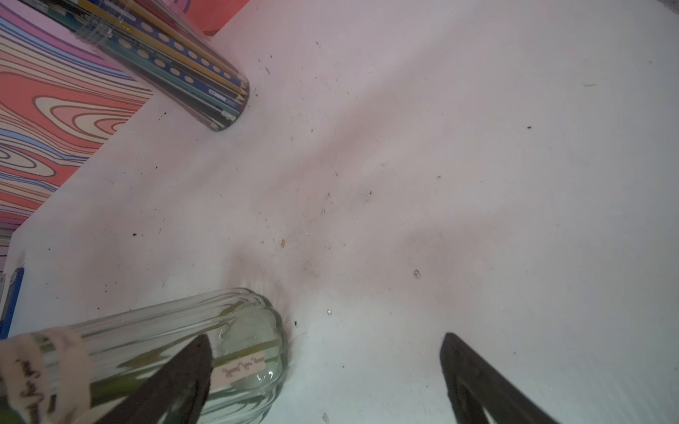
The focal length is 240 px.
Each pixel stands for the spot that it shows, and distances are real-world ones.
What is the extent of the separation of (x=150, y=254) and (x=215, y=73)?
0.806 ft

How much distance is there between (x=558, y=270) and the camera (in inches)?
5.66

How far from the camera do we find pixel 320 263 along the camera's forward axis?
0.707ft

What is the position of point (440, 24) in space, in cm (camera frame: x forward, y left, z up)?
(21.8, -10.3, 16.1)

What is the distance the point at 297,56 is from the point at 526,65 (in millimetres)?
231

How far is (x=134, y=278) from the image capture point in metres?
0.337

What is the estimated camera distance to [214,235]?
0.935 ft

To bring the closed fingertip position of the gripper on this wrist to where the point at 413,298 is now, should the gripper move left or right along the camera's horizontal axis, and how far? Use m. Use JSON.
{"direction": "right", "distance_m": 0.062}

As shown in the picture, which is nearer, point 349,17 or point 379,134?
point 379,134

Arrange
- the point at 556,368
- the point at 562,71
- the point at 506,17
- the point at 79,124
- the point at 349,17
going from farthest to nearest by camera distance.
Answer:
the point at 79,124, the point at 349,17, the point at 506,17, the point at 562,71, the point at 556,368

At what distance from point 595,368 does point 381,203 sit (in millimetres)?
151

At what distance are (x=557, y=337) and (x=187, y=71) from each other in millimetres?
371

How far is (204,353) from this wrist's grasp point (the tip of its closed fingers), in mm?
48

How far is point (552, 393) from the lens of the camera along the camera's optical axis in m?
0.133

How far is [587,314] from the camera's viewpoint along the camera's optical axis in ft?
0.440

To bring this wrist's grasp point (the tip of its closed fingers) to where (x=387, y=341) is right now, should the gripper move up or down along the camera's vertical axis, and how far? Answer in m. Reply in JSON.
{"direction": "down", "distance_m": 0.040}

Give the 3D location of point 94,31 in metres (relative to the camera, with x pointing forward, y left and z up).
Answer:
(0.203, 0.199, 0.144)

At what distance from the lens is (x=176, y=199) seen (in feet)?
1.111

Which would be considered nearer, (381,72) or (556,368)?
(556,368)

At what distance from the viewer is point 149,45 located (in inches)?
8.89

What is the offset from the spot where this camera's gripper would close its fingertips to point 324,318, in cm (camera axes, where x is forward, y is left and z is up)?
(10.7, 0.3, -3.4)

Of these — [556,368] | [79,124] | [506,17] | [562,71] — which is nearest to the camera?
[556,368]

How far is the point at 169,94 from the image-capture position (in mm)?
271

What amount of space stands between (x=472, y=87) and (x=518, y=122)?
0.045 metres

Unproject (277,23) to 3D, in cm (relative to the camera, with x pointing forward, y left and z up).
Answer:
(32.8, 6.9, 24.3)

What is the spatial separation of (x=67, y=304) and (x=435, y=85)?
0.634 m

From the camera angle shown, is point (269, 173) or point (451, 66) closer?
point (451, 66)
